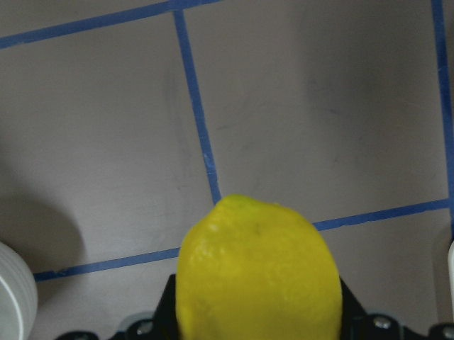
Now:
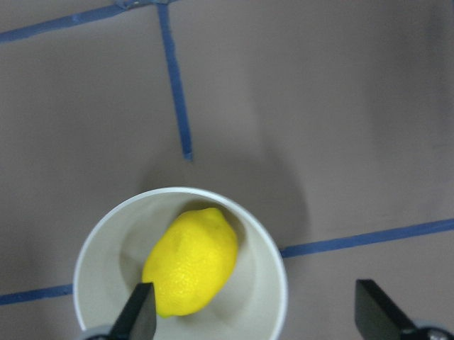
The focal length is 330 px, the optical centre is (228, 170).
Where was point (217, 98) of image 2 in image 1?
out of view
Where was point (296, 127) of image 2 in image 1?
[63, 170]
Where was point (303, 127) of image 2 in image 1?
[69, 170]
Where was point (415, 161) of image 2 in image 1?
[164, 198]
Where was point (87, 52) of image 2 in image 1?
out of view
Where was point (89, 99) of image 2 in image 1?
out of view
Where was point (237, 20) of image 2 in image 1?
[2, 78]
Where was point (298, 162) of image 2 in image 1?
[68, 199]
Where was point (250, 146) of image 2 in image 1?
[26, 186]
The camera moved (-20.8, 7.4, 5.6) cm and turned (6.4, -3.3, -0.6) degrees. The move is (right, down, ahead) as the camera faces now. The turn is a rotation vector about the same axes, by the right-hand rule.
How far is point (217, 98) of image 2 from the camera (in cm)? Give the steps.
Match in image 1: out of view, so can't triangulate
Depth: about 29.0 cm
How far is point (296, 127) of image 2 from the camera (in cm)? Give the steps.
Match in image 1: (63, 170)
Lens distortion: small
With the camera's turn undone = (63, 170) rotated by (-6.4, 3.3, 0.6) degrees = (85, 205)
Parallax in x = 85 - 296 = -211 px
Pixels from centre = 85 - 228 = -143 px
Depth = (focal length * move right - pixels from centre * move ahead) / parallax = (330 * (-20.8) - (-143) * 5.6) / (-211) = (-6864 - (-800.8)) / (-211) = -6063.2 / (-211) = 28.7 cm
